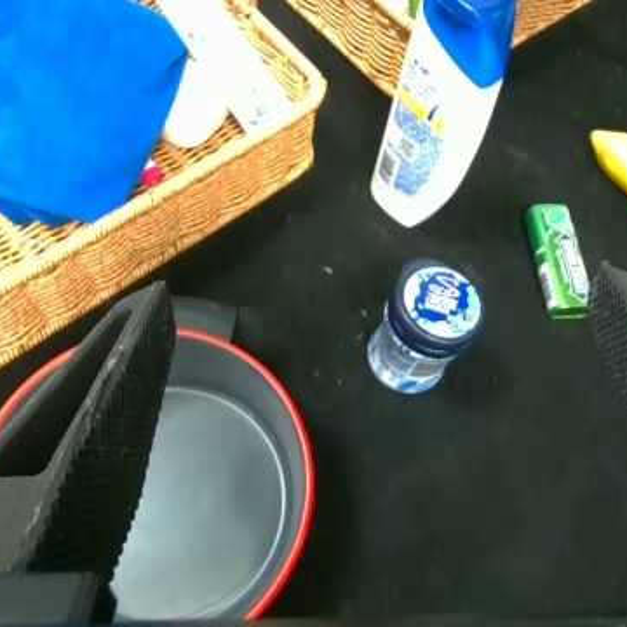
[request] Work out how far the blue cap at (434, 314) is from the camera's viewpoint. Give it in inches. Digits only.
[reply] 11.0
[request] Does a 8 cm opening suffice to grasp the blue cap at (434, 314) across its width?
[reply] yes
